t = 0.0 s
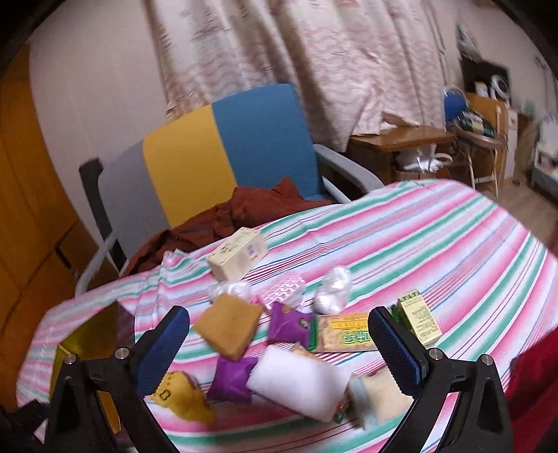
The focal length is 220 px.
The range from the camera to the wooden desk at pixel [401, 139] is 72 centimetres.
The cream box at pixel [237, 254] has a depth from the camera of 35 centimetres.
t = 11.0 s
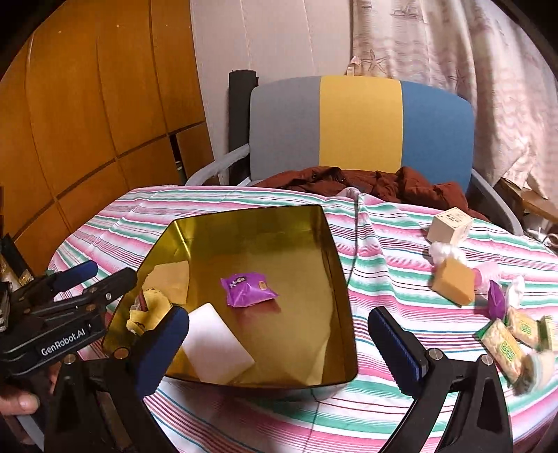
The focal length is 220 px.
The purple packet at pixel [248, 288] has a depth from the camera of 25 centimetres.
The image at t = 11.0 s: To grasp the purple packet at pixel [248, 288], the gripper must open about 5 centimetres.
